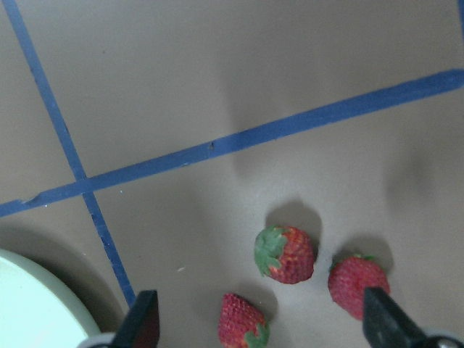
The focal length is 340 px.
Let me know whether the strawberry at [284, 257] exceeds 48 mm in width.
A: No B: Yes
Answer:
A
